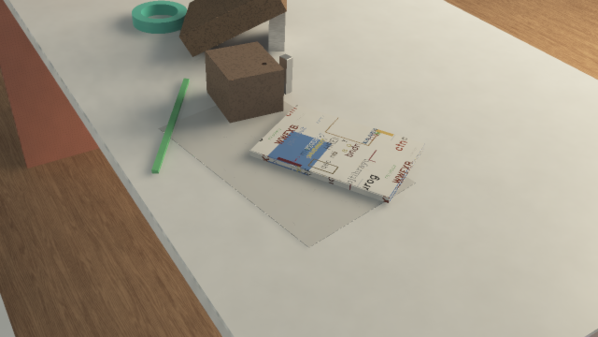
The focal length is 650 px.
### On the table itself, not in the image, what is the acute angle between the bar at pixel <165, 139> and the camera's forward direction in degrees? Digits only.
0

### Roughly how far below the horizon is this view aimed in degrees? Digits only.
37

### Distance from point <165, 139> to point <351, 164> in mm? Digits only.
292

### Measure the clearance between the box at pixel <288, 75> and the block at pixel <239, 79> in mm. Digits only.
21

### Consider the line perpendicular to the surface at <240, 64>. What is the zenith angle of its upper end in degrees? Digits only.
0

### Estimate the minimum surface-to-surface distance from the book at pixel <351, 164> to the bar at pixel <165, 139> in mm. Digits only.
129

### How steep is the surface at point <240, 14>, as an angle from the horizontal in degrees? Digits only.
90

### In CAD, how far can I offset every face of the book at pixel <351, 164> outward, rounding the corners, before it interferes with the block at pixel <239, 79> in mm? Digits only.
17

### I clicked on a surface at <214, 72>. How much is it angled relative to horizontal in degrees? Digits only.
89

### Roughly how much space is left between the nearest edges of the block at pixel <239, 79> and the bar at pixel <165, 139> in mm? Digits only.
36

